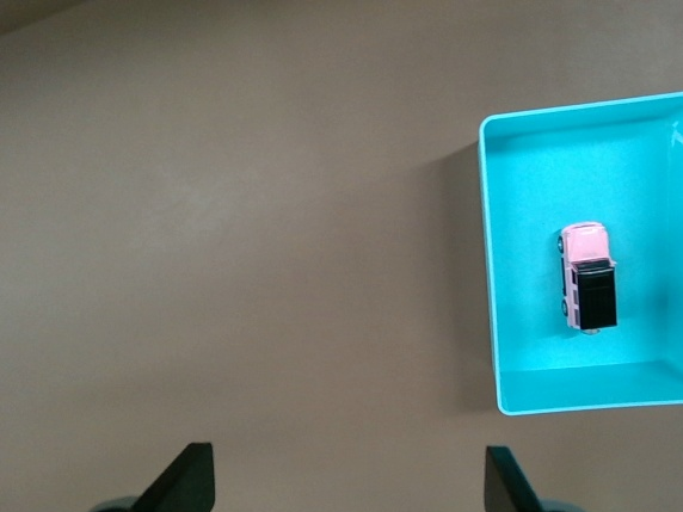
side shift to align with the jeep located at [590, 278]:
24.9 centimetres to the right.
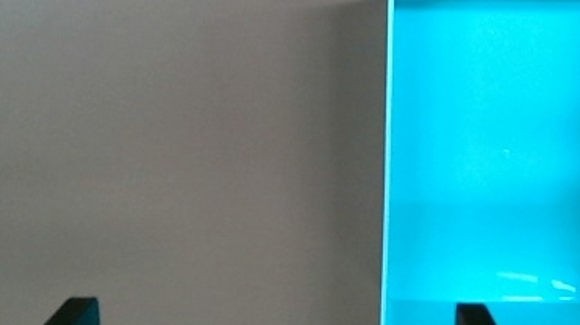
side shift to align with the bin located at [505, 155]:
18.5 centimetres to the right.
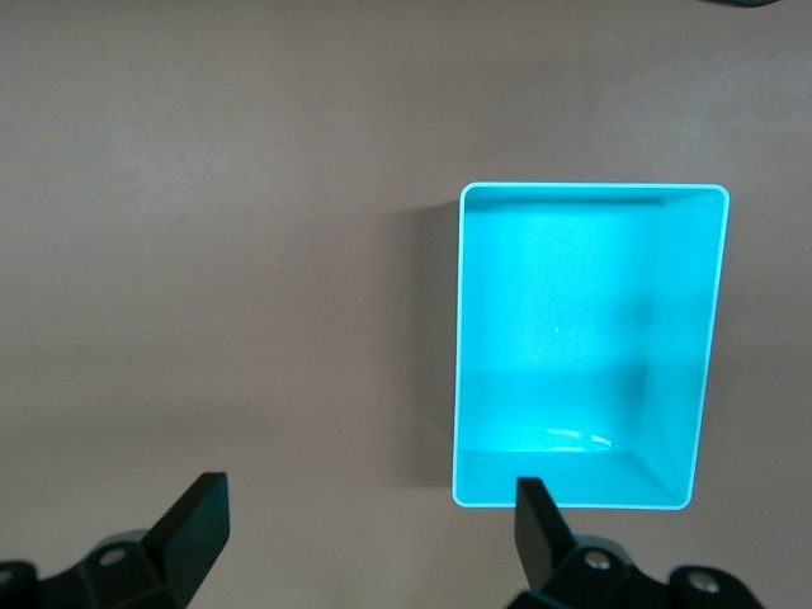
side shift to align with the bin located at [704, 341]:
29.3 centimetres to the right.
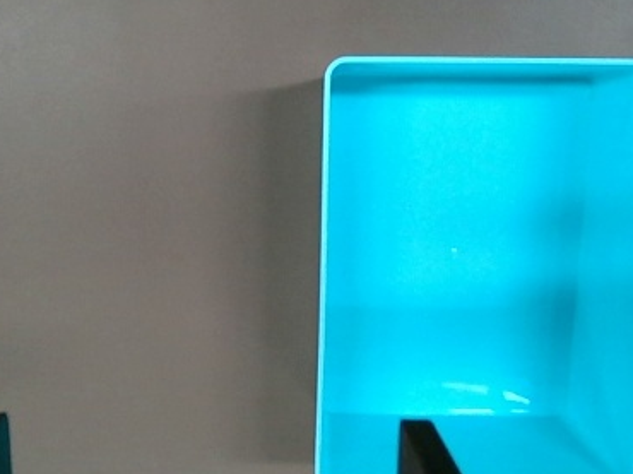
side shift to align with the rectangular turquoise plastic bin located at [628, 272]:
29.5 centimetres to the right.
